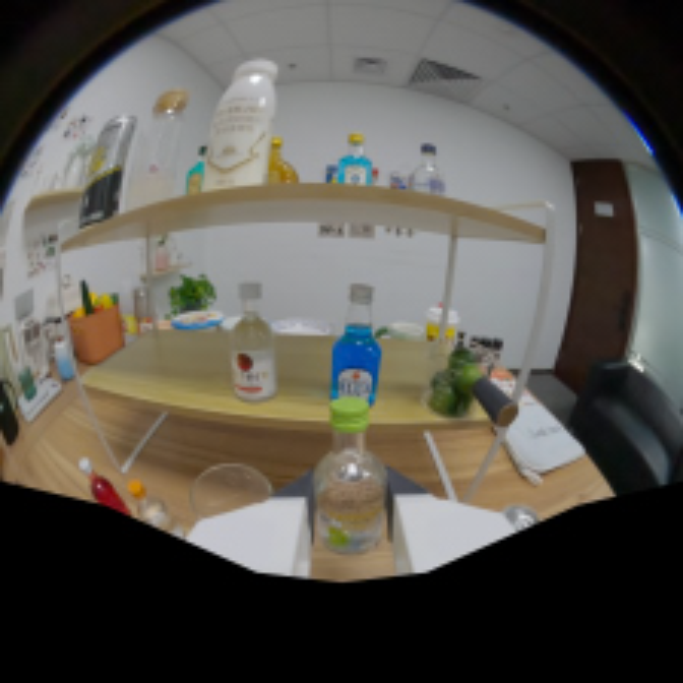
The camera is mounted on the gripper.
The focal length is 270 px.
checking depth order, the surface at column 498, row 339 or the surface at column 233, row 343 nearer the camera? surface at column 233, row 343
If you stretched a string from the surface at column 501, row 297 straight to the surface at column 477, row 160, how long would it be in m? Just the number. 1.24
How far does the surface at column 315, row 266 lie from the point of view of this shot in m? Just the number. 1.92
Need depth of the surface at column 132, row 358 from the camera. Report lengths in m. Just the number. 0.27
